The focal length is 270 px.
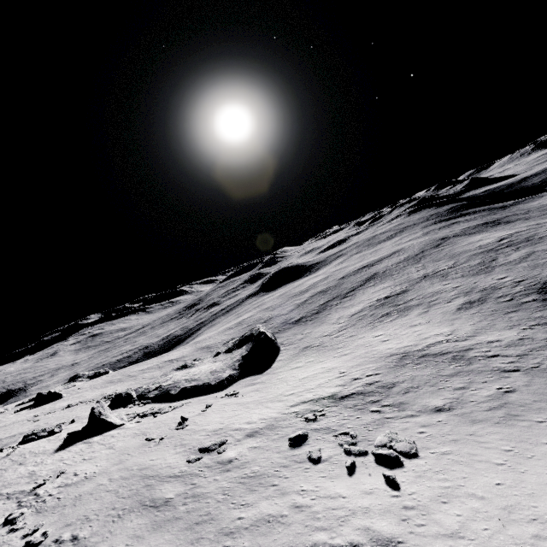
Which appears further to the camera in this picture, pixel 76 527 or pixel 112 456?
pixel 112 456

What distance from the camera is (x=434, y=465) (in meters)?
12.8

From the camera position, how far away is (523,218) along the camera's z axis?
77562 mm

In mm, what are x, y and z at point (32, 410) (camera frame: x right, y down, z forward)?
(-47008, 26802, 53438)

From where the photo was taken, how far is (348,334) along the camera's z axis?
43.6 m

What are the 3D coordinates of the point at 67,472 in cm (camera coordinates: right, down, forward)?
(-1483, 1428, 1966)

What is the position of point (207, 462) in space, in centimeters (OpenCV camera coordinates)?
(-419, 1197, 1730)

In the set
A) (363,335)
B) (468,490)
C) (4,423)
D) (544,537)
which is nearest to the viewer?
(544,537)

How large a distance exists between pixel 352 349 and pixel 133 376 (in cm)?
5480

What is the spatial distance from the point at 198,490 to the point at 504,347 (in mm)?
25179

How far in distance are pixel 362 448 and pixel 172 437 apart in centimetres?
1544

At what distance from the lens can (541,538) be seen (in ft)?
28.2

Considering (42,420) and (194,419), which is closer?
(194,419)

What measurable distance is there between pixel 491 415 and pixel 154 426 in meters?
26.8

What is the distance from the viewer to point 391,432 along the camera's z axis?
16.0 metres

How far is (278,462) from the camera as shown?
15633 mm

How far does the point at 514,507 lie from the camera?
985 centimetres

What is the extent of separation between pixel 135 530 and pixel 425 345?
2664cm

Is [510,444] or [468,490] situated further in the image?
[510,444]

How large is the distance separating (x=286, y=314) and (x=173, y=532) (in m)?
67.6

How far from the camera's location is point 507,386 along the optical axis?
58.1ft

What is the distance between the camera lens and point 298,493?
12.7 metres

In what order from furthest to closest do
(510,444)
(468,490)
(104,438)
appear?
(104,438)
(510,444)
(468,490)
